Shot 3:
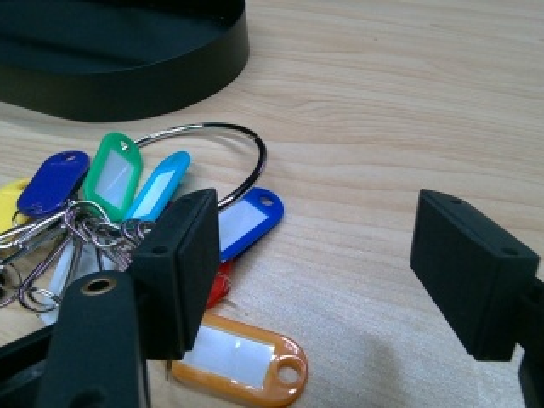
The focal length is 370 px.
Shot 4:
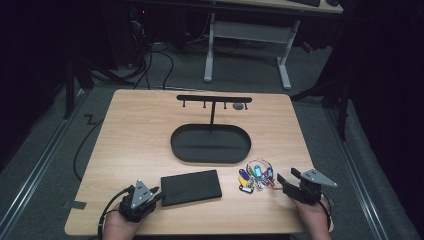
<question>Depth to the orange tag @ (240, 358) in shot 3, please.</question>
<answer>11.6 centimetres</answer>
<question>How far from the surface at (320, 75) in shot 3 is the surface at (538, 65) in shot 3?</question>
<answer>14.3 centimetres</answer>
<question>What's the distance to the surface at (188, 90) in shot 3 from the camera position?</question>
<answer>21.1 centimetres</answer>
